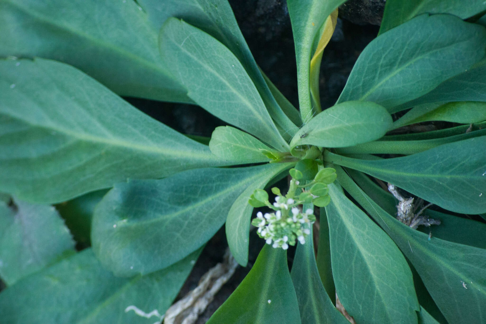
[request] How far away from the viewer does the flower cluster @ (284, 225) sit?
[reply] 0.072 metres
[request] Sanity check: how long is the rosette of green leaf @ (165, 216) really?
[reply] 0.055 metres
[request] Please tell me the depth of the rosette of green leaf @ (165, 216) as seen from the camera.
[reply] 0.094 metres
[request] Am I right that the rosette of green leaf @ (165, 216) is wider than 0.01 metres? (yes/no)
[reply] Yes
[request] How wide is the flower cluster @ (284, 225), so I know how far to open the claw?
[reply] 0.013 metres
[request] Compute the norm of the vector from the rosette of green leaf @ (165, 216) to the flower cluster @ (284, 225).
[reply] 0.036 metres
